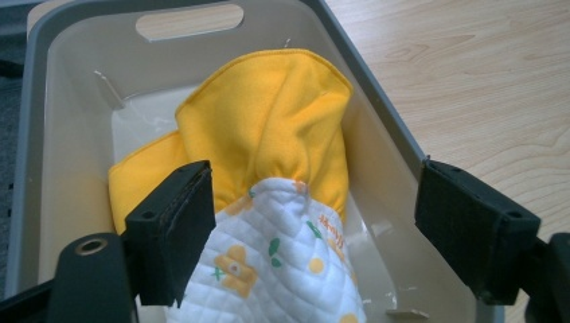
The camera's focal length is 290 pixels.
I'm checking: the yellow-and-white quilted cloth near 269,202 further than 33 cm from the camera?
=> no
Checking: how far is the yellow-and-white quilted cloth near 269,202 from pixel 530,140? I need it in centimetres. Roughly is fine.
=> about 29 cm
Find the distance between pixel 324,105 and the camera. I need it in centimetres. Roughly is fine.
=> about 16 cm
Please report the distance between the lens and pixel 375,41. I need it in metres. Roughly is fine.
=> about 0.34 m
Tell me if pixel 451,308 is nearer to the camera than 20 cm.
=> yes
